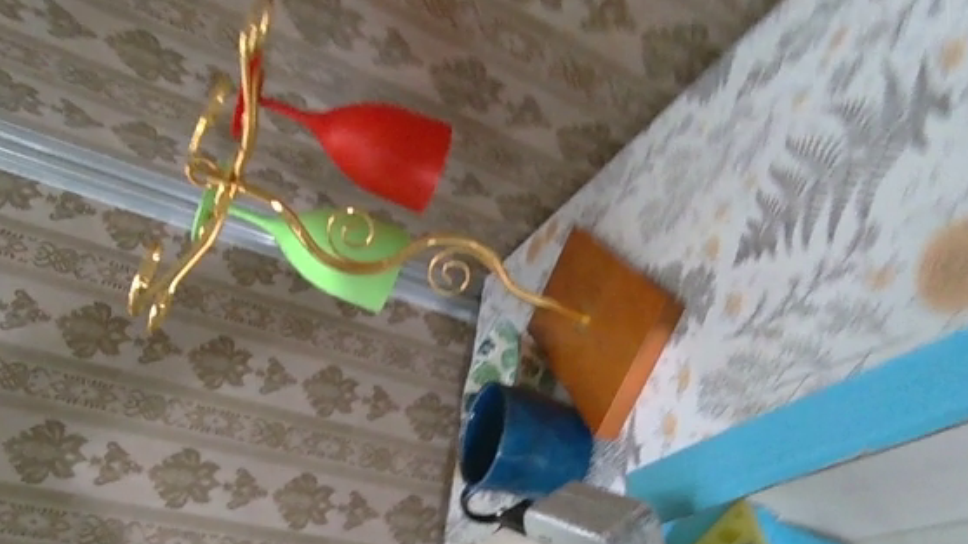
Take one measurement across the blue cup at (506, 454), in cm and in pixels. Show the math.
Physical size ≈ 11.4 cm
Endpoints: (459, 446), (589, 470)
Size in the image = √((589 − 459)² + (470 − 446)²) = 132 px
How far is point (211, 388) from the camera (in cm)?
80.2
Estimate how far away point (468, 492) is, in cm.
55.5
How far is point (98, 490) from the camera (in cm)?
71.8
